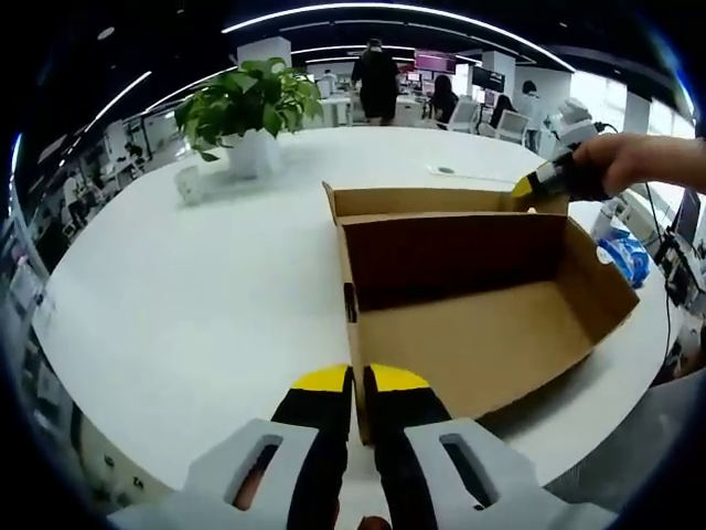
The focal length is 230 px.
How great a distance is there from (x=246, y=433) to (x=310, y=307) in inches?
7.24

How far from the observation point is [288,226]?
0.344 metres

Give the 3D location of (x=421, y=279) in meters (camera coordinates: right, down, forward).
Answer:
(0.059, 0.016, 0.224)

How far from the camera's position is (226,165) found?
0.644 m

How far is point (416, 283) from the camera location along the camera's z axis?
0.226 metres

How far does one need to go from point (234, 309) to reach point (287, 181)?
33.7 cm

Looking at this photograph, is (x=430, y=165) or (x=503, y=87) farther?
(x=503, y=87)

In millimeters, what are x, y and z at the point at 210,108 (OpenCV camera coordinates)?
(-305, -310, 317)

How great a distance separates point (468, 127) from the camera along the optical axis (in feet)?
7.252

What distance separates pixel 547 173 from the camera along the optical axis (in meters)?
0.215

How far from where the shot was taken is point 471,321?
0.199 m

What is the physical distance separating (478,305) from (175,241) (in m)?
0.489

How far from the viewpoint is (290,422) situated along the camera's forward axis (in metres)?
0.063

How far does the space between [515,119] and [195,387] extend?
3570mm

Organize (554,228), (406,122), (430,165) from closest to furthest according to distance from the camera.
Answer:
(554,228), (430,165), (406,122)

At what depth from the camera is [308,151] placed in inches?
25.52

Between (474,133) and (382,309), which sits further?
(474,133)

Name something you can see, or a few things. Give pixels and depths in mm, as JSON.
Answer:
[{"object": "white pot", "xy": [255, 155], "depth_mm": 467}, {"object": "brown cardboard shoe box", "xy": [485, 320], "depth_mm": 199}, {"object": "big round white table", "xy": [210, 287], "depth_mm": 254}]
